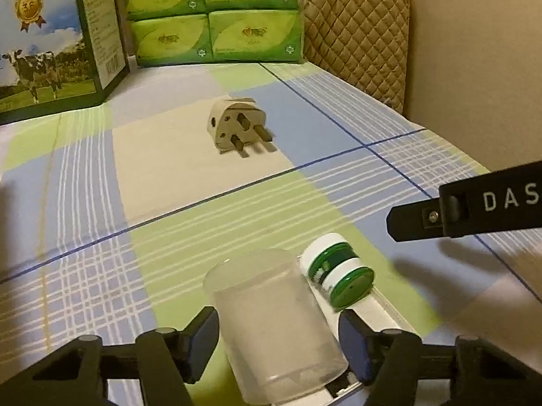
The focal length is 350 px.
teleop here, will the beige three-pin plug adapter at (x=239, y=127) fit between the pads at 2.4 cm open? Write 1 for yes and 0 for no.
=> 0
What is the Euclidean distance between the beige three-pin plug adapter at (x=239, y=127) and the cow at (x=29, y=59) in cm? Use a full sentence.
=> The vector from the beige three-pin plug adapter at (x=239, y=127) to the cow at (x=29, y=59) has a length of 32.5 cm.
